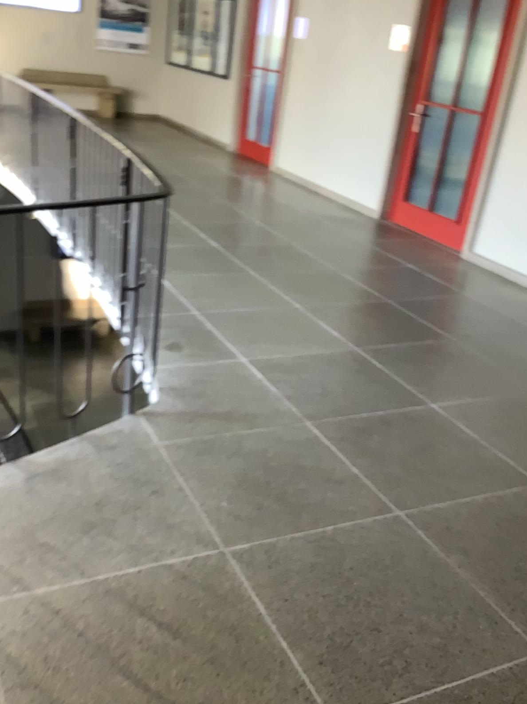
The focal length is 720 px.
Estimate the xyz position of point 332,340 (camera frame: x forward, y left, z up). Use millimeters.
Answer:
(4070, -386, 67)

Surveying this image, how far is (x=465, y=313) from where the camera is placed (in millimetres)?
4757

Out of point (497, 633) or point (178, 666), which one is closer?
point (178, 666)

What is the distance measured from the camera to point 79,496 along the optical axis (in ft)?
8.00

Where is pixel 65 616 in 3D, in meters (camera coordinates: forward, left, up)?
(1.93, 0.54, -0.72)

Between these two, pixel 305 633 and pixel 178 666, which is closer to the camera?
pixel 178 666

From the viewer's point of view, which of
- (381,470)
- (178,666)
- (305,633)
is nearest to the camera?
(178,666)

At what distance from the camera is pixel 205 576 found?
2148mm

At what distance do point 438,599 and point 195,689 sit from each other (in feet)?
2.70

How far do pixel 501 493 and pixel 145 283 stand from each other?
5.47ft

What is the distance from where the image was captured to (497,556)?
241cm

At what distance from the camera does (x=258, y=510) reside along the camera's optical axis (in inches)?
98.2

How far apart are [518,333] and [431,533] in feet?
7.78

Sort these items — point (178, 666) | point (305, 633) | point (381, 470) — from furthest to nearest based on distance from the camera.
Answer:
point (381, 470) → point (305, 633) → point (178, 666)

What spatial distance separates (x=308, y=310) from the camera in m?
4.48

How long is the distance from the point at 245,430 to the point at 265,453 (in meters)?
0.19

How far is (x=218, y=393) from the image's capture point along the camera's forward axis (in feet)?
10.8

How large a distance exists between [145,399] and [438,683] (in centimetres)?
173

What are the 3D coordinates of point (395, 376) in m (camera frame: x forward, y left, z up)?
(3.70, -0.68, -0.13)

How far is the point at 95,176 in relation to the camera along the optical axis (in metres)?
4.32

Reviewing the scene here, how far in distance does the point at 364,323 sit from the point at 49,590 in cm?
280

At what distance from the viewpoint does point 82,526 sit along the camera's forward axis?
2.29 metres
